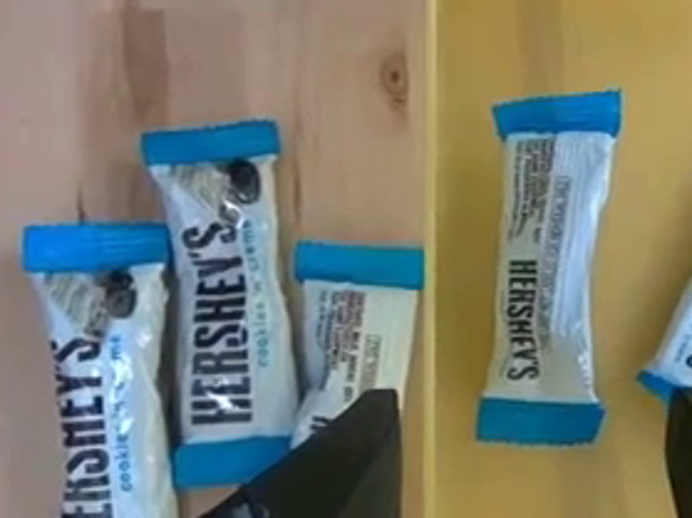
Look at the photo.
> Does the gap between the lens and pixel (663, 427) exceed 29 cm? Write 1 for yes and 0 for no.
0
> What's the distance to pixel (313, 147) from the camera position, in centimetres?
22.4 cm
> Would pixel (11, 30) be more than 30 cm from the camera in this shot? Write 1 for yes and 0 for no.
0
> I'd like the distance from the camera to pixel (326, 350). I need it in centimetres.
20.2 cm
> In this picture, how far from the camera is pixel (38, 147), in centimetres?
22.5 cm
